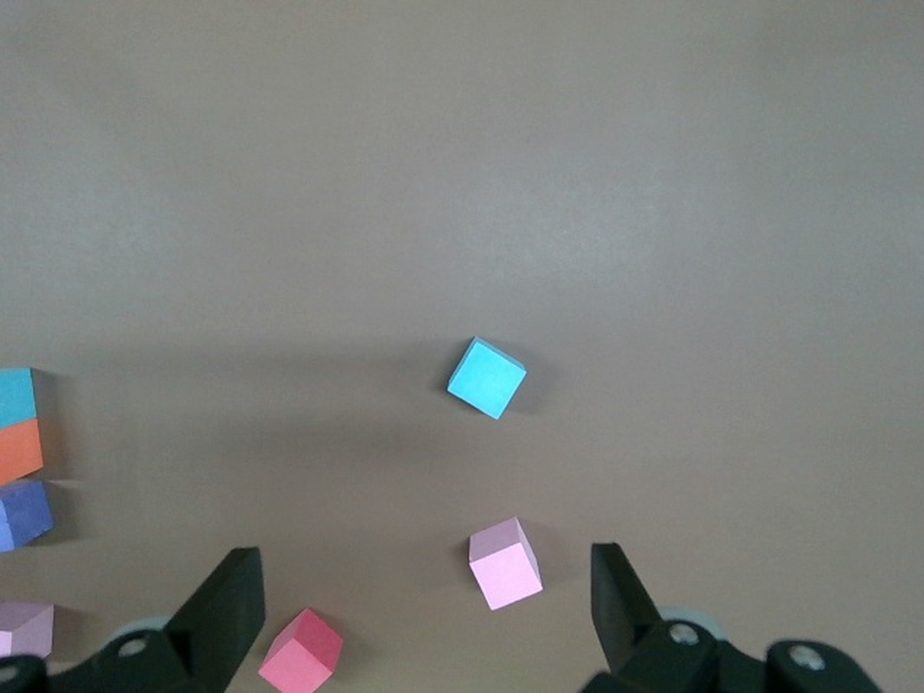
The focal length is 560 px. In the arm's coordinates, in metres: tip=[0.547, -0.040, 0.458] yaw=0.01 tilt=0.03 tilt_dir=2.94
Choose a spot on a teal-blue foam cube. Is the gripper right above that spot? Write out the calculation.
Teal-blue foam cube: pixel (485, 378)
Going straight down, the gripper lands at: (463, 364)
Gap right in the image ≈ 0.023 m
Gap up in the image ≈ -0.016 m
Image right, in the arm's axes = (cos(yaw), sin(yaw)) = (cos(0.01), sin(0.01)) = (1.000, 0.010)
Image up, in the arm's axes = (-sin(yaw), cos(yaw)) = (-0.010, 1.000)
Move = gap right * image right + gap up * image up = 0.023 * (1.000, 0.010) + (-0.016) * (-0.010, 1.000) = (0.023, -0.016) m
Target = tip + move = (0.547, -0.040) + (0.023, -0.016) = (0.570, -0.056) m
Length of the move = sqrt(0.023^2 + (-0.016)^2) = 0.028 m
Lined up (within 0.02 m)? 0.028 >= 0.02, so no
